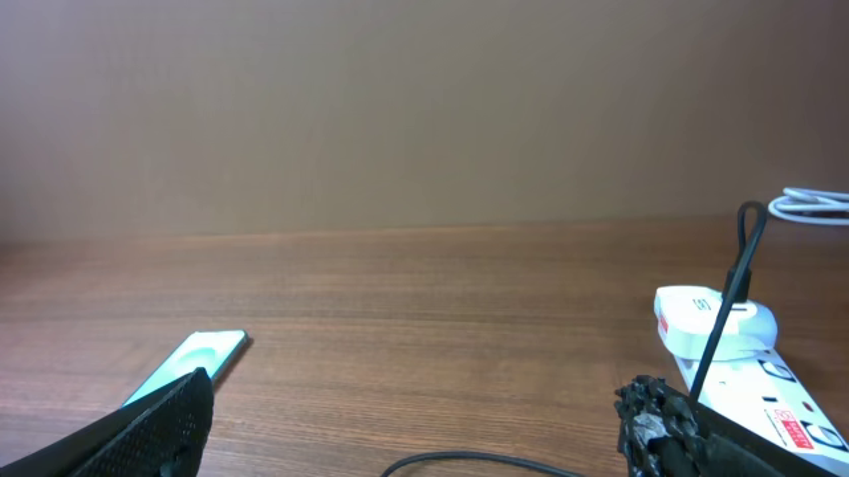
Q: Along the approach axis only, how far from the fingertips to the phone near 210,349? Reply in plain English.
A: 10.4 in more.
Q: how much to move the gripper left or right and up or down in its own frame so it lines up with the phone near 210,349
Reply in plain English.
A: Shift 8.2 in to the left and 8.0 in down.
